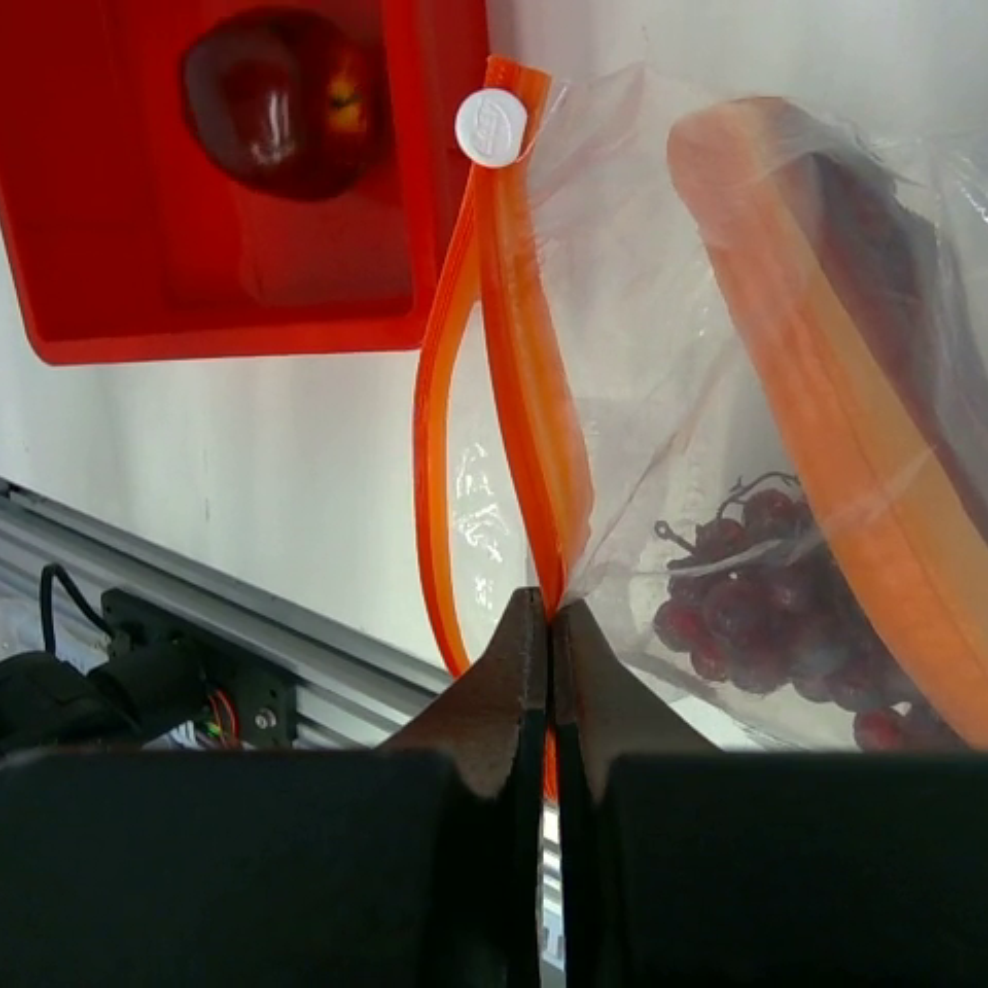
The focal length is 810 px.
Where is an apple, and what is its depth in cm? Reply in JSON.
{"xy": [278, 91], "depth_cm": 33.8}
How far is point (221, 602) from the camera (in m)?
0.553
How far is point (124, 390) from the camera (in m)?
0.538
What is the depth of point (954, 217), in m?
0.258
